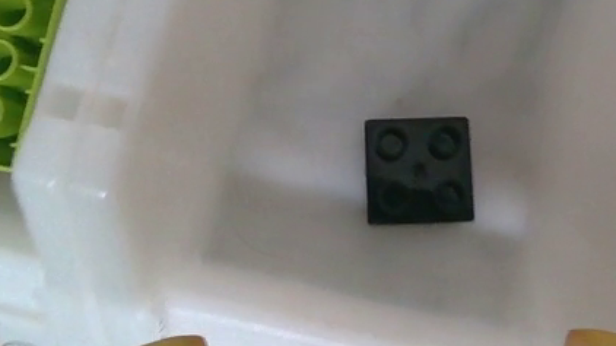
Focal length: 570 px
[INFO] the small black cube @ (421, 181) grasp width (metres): 0.03
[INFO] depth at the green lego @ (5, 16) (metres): 0.17
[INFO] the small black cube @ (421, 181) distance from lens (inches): 7
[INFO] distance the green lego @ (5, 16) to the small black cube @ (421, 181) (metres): 0.14
